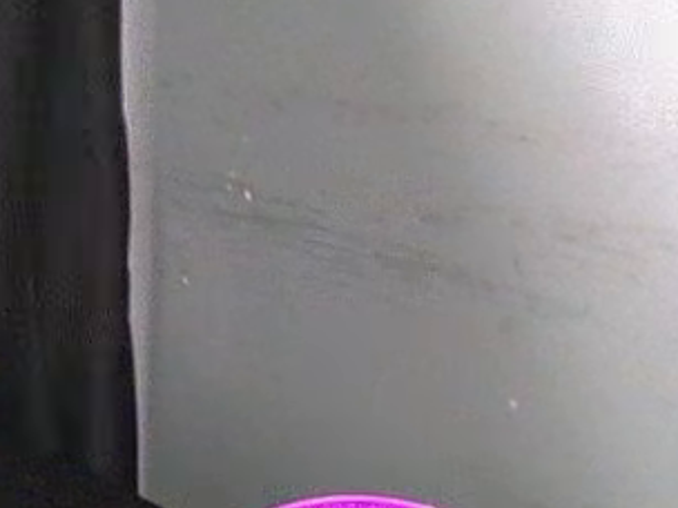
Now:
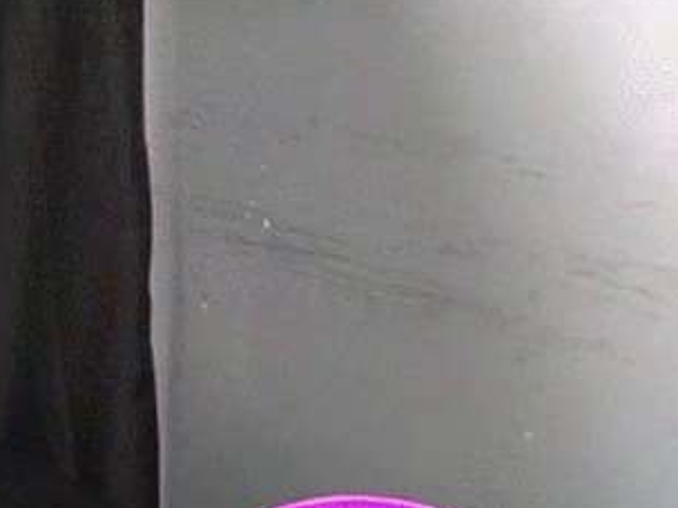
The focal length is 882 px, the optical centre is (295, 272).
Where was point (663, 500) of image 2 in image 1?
[648, 465]
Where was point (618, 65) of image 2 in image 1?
[603, 27]
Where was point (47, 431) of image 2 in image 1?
[25, 408]
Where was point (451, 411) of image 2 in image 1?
[435, 381]
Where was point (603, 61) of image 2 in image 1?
[588, 23]
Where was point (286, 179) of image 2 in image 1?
[267, 149]
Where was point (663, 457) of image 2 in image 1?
[648, 423]
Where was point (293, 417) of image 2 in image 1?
[274, 392]
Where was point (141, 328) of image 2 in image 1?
[120, 304]
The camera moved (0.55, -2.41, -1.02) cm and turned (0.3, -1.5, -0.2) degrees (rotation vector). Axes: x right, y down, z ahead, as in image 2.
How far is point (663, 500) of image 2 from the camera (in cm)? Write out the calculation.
In image 1: (648, 465)
Lens distortion: small
With the camera's turn undone = (648, 465) rotated by (-0.3, 1.5, 0.2) degrees = (675, 473)
Parallax in y = 473 - 500 = -27 px
Pixels from centre = 473 - 272 = 201 px
Depth = (focal length * move down - pixels from centre * move ahead) / parallax = (882 * (-2.41) - 201 * (-1.02)) / (-27) = (-2125.62 - (-205.02)) / (-27) = -1920.6 / (-27) = 71.1 cm
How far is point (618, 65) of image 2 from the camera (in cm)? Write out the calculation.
In image 1: (603, 27)
Lens distortion: small
With the camera's turn undone = (603, 27) rotated by (-0.3, 1.5, 0.2) degrees = (630, 31)
Parallax in y = 31 - 65 = -34 px
Pixels from centre = 31 - 272 = -241 px
Depth = (focal length * move down - pixels from centre * move ahead) / parallax = (882 * (-2.41) - (-241) * (-1.02)) / (-34) = (-2125.62 - 245.82) / (-34) = -2371.44 / (-34) = 69.7 cm
